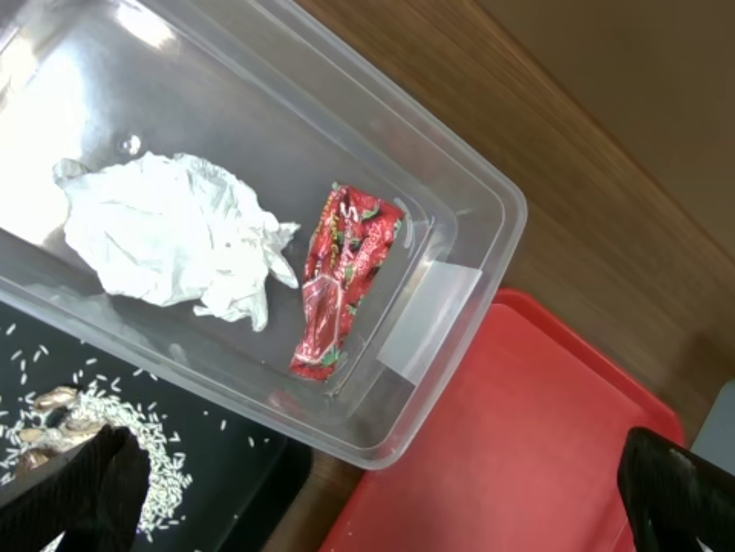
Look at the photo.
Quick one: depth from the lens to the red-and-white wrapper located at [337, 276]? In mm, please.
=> around 346 millimeters
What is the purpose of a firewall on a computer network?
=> A firewall monitors and filters network traffic in order to block unauthorised access.
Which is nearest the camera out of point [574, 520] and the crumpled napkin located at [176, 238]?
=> the crumpled napkin located at [176, 238]
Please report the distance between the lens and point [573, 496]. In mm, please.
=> around 451 millimeters
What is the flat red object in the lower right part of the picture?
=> A red plastic tray
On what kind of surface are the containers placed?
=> The containers are placed on a brown surface with a wood grain.
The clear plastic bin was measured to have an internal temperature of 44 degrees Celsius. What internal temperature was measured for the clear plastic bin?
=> The measured internal temperature was 44 degrees Celsius.
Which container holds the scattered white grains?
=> The black tray
